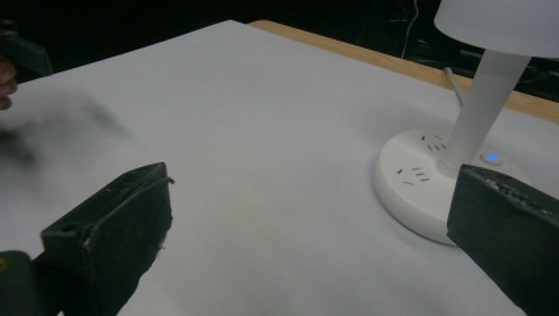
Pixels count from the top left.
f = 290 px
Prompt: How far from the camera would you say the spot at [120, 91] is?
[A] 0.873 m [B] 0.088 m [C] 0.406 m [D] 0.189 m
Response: [C]

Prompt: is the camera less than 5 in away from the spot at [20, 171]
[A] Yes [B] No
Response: [B]

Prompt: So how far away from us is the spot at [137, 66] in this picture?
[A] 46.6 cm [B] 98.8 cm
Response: [A]

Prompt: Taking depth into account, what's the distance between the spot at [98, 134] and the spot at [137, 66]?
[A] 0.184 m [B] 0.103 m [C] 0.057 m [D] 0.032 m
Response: [A]

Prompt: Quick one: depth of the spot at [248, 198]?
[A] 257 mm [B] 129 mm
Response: [A]

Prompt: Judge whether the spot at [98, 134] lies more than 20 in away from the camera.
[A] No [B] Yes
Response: [A]

